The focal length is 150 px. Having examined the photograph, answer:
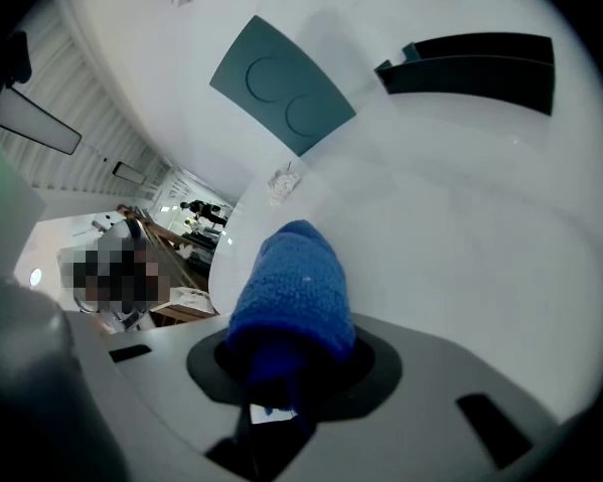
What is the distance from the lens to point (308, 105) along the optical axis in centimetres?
21.3

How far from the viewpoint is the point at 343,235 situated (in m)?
0.139

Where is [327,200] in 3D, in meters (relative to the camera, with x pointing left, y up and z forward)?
(-0.032, 0.048, 0.177)

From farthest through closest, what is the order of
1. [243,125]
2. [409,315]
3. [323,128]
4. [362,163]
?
1. [243,125]
2. [323,128]
3. [362,163]
4. [409,315]

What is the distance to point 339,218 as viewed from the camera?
0.151 meters

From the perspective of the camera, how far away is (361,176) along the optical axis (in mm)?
152

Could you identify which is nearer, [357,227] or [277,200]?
[357,227]

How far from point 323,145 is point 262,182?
0.250 metres

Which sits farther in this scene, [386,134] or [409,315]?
[386,134]

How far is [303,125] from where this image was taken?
24.8 centimetres

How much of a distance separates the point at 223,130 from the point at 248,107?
2.013 ft

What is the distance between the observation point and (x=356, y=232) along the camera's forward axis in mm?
129

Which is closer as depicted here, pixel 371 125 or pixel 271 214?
pixel 371 125

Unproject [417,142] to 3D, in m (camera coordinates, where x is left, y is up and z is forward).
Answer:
(-0.116, 0.097, 0.113)

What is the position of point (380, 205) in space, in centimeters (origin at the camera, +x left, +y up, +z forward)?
(-6.9, 3.0, 12.2)

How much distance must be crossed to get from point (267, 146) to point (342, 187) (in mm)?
628

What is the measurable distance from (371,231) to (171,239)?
3.136 m

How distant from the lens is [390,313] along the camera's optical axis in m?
0.084

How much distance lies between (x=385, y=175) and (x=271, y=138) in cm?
60.8

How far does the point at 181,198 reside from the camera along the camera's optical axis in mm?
3639

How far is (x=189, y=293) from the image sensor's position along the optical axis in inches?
38.87

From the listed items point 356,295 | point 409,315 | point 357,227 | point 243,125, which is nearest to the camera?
point 409,315

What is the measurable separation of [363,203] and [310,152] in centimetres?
21.0
